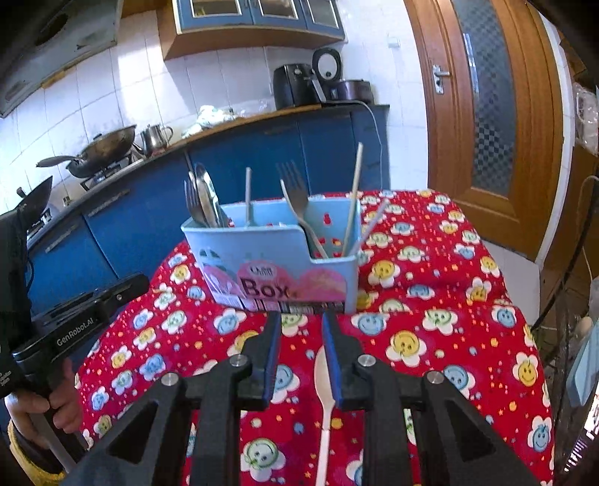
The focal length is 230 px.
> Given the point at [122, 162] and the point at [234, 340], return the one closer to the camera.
It's the point at [234, 340].
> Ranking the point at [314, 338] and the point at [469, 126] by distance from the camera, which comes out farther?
The point at [469, 126], it's more distant.
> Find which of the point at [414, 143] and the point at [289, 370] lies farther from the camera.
It's the point at [414, 143].
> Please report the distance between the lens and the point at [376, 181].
Around 1355 millimeters.
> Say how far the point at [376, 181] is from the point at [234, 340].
Roughly 1387 millimeters.
